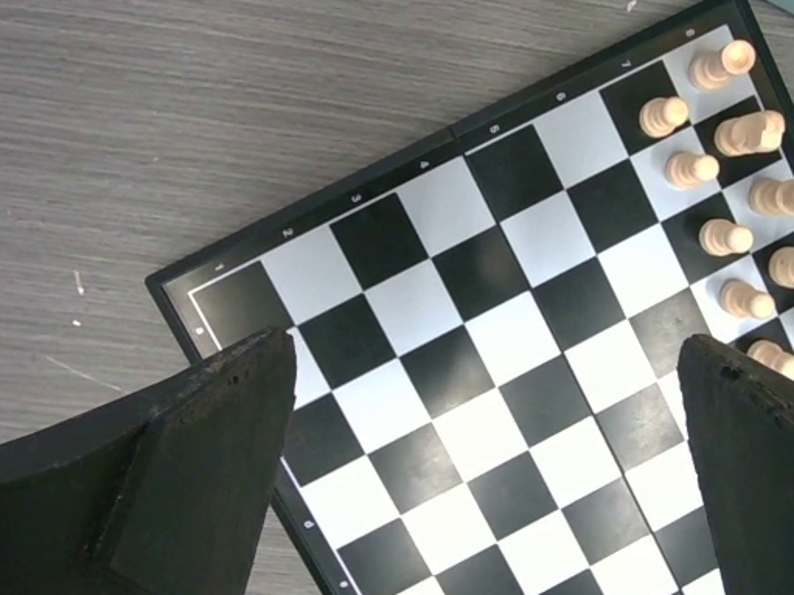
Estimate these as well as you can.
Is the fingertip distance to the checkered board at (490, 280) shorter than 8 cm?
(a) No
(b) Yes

a

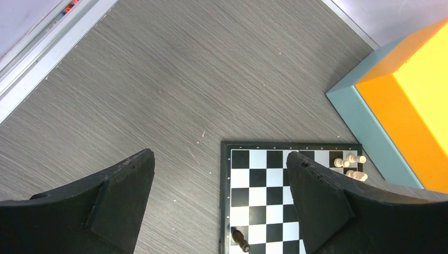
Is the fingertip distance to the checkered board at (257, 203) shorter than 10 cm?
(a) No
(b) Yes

a

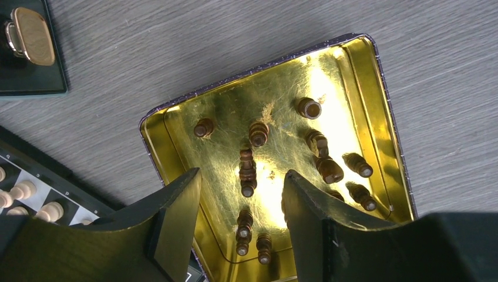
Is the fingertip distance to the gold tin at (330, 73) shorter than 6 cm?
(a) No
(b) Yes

a

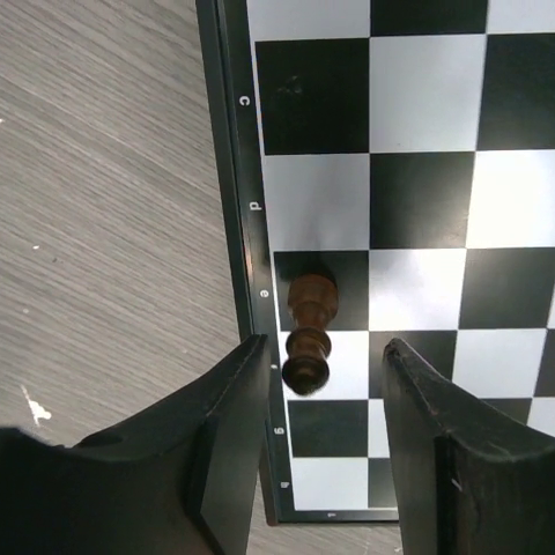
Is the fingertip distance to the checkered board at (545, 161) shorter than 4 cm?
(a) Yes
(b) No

b

